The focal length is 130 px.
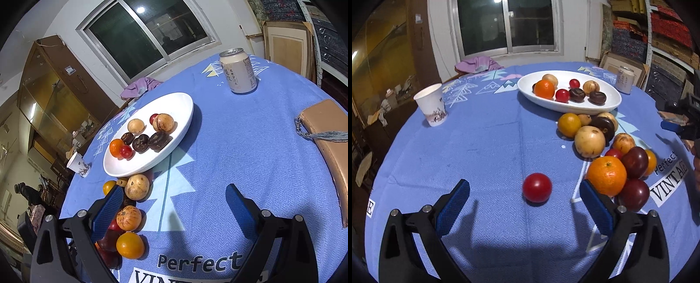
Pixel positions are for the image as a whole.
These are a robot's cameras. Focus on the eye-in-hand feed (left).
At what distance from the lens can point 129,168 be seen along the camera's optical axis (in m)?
0.265

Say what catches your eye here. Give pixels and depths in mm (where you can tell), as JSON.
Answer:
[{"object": "drink can", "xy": [238, 70], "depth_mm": 202}, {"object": "tan wallet", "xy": [326, 139]}, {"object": "brown glass-fronted cabinet", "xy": [54, 95]}]

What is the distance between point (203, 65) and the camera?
474 millimetres

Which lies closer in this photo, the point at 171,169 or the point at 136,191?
the point at 136,191

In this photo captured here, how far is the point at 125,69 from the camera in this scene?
132.8 centimetres

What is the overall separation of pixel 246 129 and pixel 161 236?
7.65 inches

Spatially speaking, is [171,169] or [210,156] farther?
[171,169]

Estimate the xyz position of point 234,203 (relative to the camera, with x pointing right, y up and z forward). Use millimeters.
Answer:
(46, -42, 90)

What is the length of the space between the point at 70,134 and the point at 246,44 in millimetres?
2364

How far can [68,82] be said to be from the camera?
2.871 feet

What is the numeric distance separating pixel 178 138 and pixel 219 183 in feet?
0.318

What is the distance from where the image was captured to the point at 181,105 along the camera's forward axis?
1.014 ft

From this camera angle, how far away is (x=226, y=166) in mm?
165

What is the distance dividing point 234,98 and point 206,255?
0.278 meters

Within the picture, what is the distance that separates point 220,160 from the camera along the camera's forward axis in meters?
0.177

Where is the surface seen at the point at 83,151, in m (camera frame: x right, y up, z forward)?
(-1.051, -0.038, 1.273)

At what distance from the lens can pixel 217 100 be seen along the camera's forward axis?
274 millimetres

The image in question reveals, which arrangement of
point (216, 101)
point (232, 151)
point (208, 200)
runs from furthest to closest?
point (216, 101) > point (232, 151) > point (208, 200)
